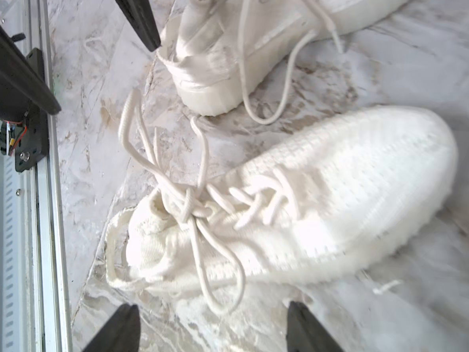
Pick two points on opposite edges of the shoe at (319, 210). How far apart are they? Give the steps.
True size ≈ 17.6 cm
Endpoints: (141, 200), (430, 217)
Size in pixels = sqrt((430 - 141)^2 + (217 - 200)^2) = 289 px
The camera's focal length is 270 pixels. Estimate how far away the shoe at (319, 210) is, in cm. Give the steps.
Distance = focal length * true size / size in pixels = 270 * 17.6 / 289 = 16.4 cm
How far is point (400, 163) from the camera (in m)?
0.150
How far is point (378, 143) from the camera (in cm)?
15.5
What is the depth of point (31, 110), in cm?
41.4
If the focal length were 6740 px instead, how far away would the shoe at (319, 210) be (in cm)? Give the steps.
Distance = focal length * true size / size in pixels = 6740 * 17.6 / 289 = 410.5 cm
